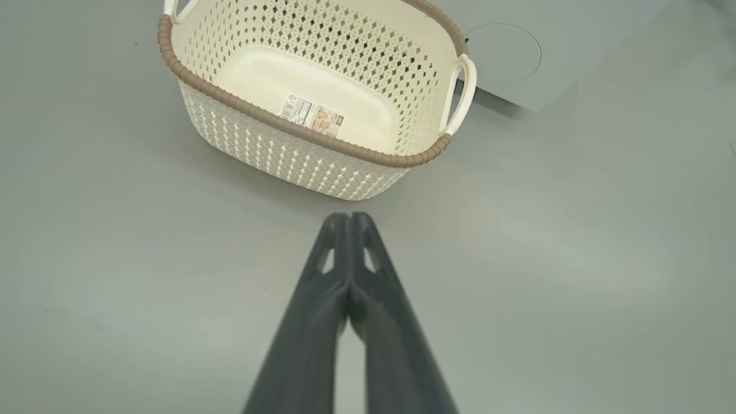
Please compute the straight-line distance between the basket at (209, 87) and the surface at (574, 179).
52.7 cm
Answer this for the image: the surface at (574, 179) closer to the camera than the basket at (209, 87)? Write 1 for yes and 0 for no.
0
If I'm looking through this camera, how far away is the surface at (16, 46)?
42.5 cm
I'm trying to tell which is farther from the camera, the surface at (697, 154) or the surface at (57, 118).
The surface at (697, 154)
